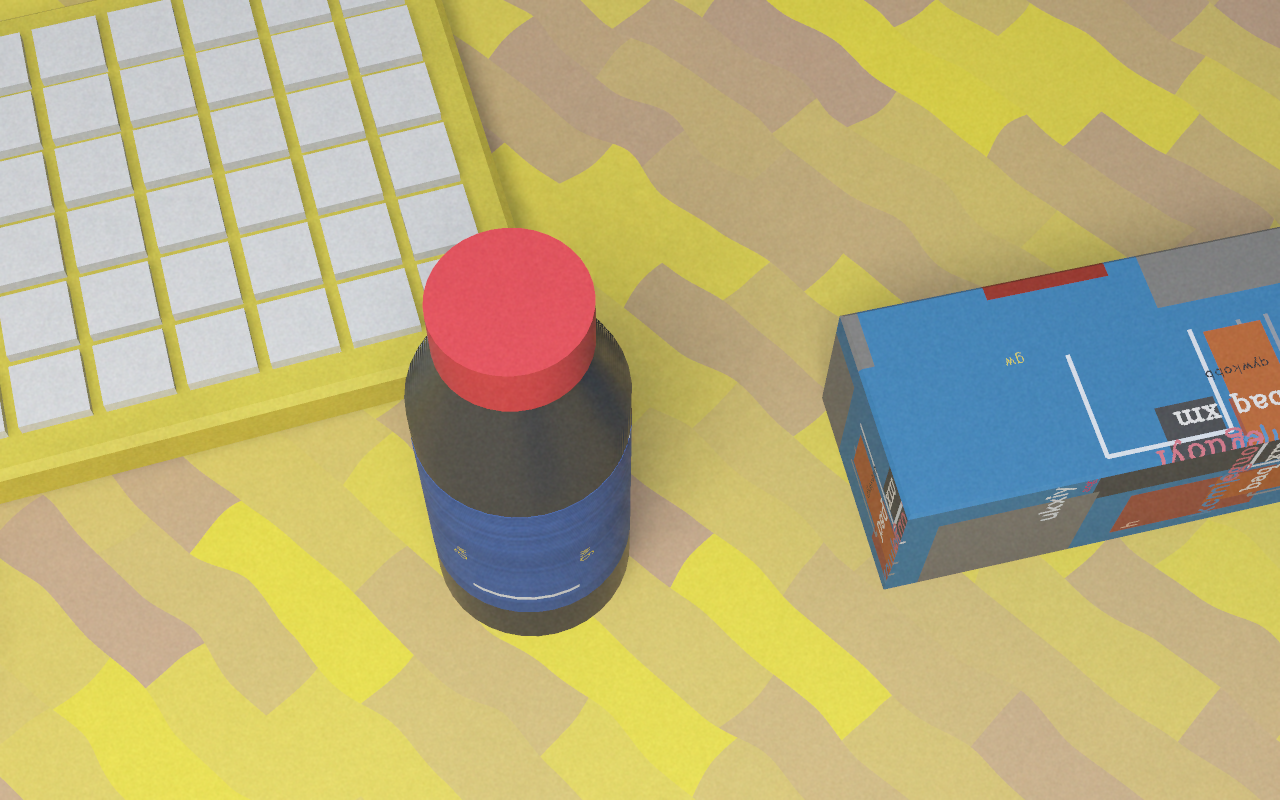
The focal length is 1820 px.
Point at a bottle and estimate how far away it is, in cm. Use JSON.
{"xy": [522, 433], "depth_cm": 32.6}
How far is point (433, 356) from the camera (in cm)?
32.0
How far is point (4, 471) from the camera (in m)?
0.404
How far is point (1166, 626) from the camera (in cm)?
40.5
